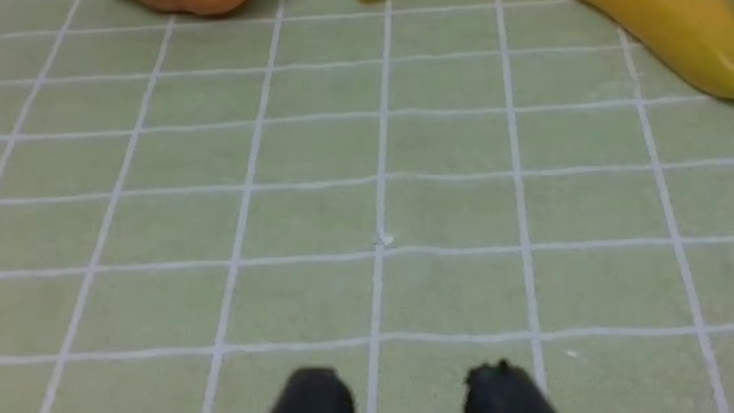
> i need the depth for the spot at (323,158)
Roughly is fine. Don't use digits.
forty-two centimetres
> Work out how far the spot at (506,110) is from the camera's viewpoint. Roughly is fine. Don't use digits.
forty-four centimetres
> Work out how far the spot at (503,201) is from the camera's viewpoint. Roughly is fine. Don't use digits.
thirty-nine centimetres
